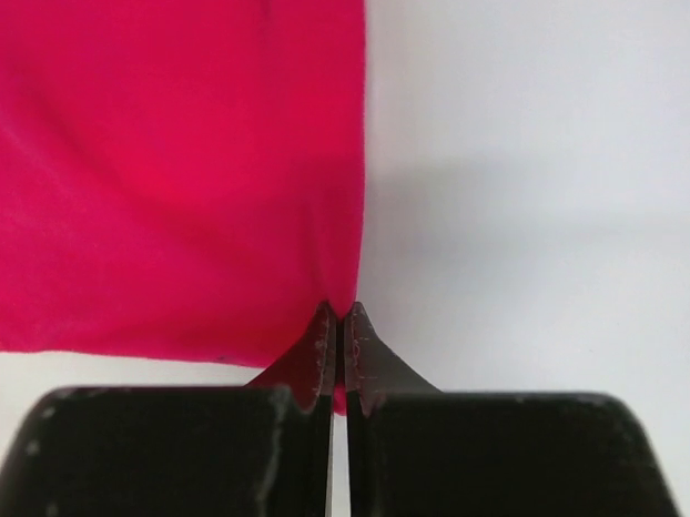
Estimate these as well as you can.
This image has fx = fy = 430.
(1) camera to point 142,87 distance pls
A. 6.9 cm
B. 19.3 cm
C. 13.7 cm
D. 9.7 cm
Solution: C. 13.7 cm
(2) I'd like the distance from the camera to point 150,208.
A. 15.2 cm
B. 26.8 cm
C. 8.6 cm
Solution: A. 15.2 cm
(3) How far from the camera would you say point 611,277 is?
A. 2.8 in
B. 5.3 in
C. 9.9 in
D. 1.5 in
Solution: B. 5.3 in
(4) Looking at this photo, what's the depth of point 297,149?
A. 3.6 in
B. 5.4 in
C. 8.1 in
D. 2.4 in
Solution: B. 5.4 in
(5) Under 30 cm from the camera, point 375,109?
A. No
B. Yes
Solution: B. Yes
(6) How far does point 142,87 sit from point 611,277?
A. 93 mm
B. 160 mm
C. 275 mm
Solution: B. 160 mm
